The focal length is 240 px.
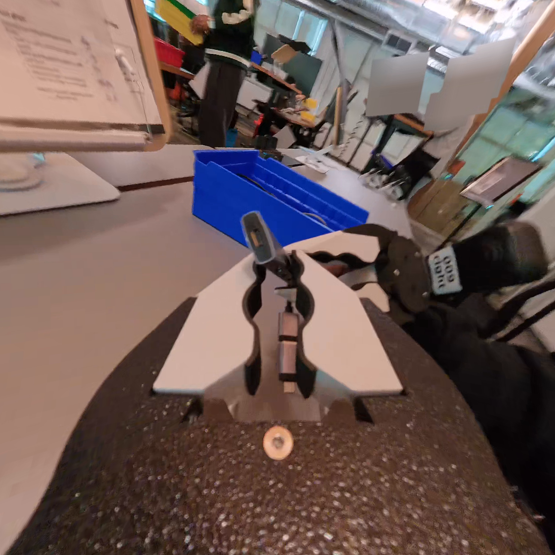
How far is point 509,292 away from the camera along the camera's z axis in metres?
3.391

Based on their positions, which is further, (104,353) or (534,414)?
(534,414)

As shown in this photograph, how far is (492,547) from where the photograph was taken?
0.124 ft

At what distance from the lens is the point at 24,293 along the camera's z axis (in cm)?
21.4

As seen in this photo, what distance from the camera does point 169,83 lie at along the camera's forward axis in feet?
5.894

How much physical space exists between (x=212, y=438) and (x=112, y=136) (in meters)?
0.342

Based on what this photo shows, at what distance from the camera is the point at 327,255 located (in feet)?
0.625

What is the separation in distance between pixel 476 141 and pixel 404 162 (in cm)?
366.3

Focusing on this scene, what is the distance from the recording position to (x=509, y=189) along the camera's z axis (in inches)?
54.55

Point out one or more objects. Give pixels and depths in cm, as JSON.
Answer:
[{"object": "grey table", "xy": [101, 285], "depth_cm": 24.9}, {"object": "hub", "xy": [260, 237], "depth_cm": 10.3}, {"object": "grey plug", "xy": [287, 348], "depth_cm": 17.8}, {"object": "blue bin", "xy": [273, 200], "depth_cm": 34.4}, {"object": "document stand", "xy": [69, 66], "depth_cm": 24.5}]

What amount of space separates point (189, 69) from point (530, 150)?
19.373 feet

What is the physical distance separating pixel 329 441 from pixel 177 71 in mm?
2349

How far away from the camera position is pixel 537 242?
15.9cm

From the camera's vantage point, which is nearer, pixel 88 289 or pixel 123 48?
pixel 88 289

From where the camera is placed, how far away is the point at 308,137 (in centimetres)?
448.1

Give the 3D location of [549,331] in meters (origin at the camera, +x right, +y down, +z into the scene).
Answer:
(2.959, 0.589, 2.595)

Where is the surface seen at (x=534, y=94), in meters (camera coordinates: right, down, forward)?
(4.264, -3.029, 3.945)

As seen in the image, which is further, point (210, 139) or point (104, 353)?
point (210, 139)
